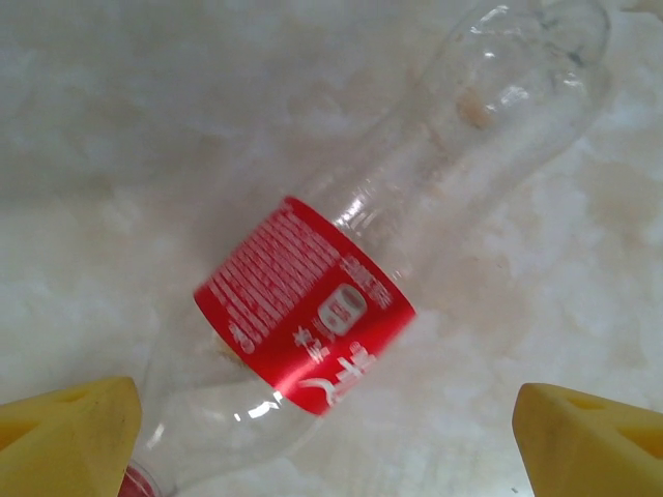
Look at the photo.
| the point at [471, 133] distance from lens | 19 cm |
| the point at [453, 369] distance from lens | 18 cm |
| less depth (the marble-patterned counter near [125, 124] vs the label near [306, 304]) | the label |
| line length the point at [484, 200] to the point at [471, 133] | 3 cm |
